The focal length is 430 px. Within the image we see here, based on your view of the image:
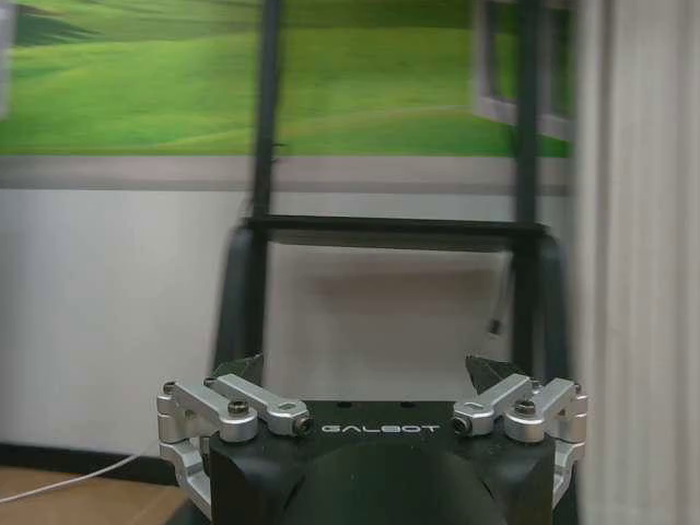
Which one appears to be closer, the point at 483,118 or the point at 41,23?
the point at 483,118

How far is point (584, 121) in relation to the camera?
80.1cm

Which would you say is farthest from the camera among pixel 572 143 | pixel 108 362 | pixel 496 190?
pixel 108 362

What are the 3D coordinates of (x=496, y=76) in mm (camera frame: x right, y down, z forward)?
(337, -425, 948)

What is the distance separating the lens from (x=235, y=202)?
1.007 meters

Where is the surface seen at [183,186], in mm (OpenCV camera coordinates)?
(-388, -192, 1023)

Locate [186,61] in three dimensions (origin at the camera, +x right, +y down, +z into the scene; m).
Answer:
(-0.387, -0.500, 1.036)

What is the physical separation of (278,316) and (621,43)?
2.873 feet

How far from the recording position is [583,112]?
80.2cm

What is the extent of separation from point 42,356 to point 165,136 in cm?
62.4

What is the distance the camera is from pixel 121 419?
1016mm

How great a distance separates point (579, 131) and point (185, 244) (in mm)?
878

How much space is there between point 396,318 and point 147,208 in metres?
0.652

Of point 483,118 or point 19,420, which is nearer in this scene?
point 483,118

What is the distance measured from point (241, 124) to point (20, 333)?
0.758 meters

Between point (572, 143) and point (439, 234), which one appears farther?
point (572, 143)

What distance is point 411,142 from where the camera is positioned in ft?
3.163

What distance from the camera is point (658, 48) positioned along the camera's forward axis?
2.547ft

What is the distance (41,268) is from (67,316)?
0.463ft

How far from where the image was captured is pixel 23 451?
3.380ft

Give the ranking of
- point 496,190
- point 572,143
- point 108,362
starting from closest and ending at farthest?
point 572,143 < point 496,190 < point 108,362

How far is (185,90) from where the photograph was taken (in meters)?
1.033

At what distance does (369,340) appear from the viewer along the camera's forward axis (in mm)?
957
